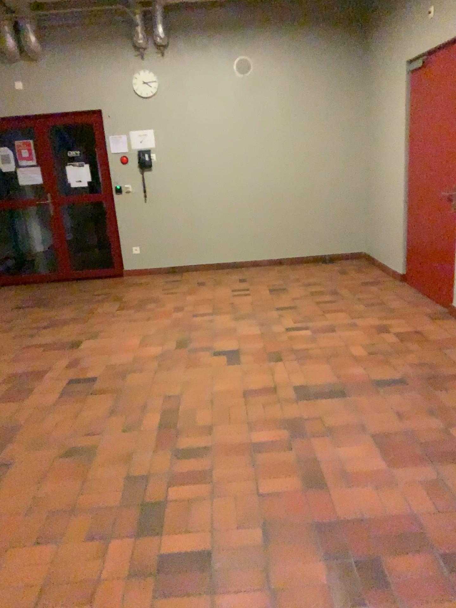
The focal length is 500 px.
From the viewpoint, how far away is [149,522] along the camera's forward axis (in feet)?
6.78

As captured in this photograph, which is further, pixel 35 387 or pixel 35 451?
pixel 35 387

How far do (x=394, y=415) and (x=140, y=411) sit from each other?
146 centimetres

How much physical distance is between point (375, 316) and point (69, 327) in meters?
2.77

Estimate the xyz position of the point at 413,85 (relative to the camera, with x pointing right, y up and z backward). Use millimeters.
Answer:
(1748, 1988, -4715)

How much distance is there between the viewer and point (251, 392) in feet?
10.4

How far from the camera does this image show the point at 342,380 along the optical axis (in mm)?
3223

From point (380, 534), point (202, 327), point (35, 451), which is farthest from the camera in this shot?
point (202, 327)

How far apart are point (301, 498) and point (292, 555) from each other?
0.33 meters

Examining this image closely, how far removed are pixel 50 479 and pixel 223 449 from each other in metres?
0.85

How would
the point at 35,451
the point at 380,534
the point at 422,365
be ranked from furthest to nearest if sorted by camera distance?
1. the point at 422,365
2. the point at 35,451
3. the point at 380,534

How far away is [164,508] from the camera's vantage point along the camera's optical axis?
215 cm

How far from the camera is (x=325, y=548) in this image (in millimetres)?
1860

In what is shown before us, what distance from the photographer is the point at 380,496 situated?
2.13 meters

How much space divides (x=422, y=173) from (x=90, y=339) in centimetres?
338

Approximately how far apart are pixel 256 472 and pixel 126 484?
2.00 ft

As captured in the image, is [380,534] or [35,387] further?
[35,387]

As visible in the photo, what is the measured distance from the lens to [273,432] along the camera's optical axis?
268cm

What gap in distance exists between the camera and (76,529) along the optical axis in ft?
6.76

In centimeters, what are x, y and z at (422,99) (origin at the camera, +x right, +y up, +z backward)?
(179, 180, -458)

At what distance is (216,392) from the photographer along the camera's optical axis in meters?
3.21

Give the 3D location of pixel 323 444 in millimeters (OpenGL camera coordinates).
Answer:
(485, -741, -2535)

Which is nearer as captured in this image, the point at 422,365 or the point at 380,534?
the point at 380,534
